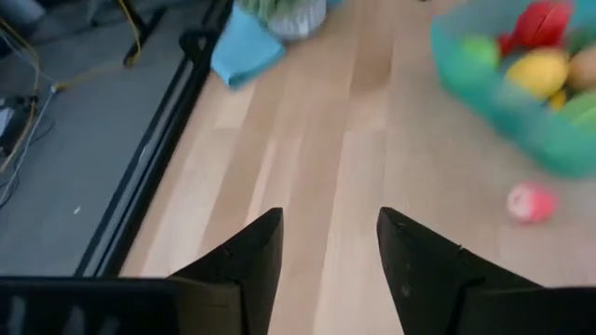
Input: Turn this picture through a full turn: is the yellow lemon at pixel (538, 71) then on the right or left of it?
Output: right
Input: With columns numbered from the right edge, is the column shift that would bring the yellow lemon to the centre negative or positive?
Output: positive
